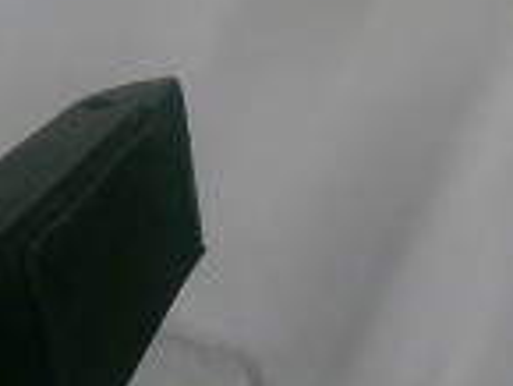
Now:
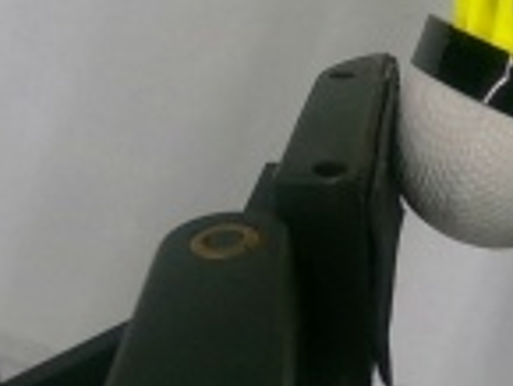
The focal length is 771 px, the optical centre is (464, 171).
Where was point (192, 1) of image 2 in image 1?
out of view
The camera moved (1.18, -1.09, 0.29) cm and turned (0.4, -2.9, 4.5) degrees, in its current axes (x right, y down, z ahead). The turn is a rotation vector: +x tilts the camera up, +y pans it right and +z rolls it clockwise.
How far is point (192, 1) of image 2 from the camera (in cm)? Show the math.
Same point in image 1: out of view, so can't triangulate
Depth ≈ 17.1 cm
